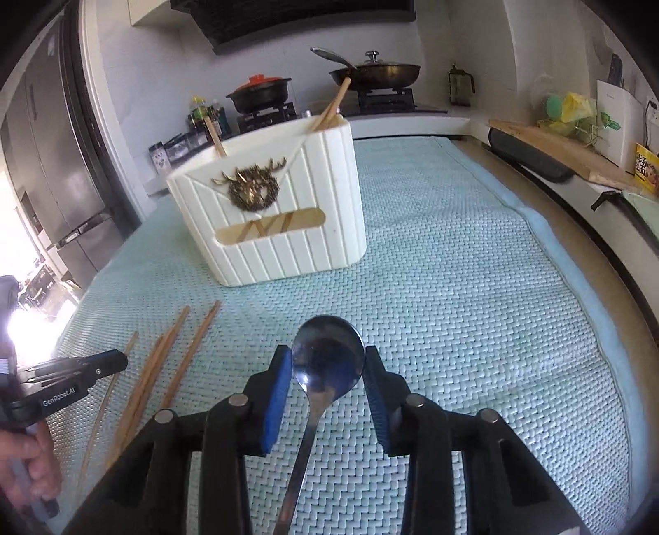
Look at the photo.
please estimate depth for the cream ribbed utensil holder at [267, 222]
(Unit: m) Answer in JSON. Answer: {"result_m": 0.198}
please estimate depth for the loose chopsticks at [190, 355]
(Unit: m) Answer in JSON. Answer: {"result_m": 0.190}
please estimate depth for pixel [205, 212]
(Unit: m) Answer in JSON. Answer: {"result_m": 0.185}
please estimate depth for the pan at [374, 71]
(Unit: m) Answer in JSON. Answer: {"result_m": 0.553}
